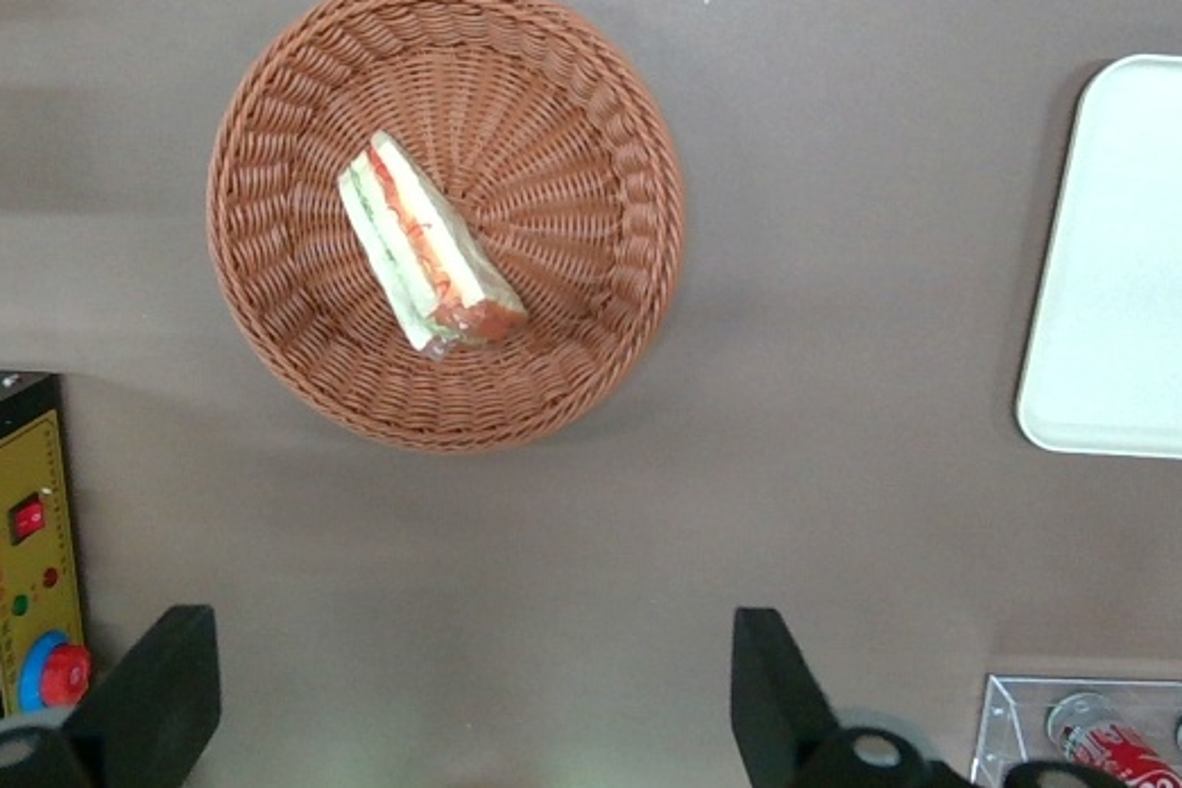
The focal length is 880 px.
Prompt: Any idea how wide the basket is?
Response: That'd be about 0.290 metres.

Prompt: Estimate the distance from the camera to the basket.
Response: It's roughly 0.551 metres from the lens.

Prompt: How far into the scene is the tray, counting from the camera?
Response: The depth is 0.580 metres.

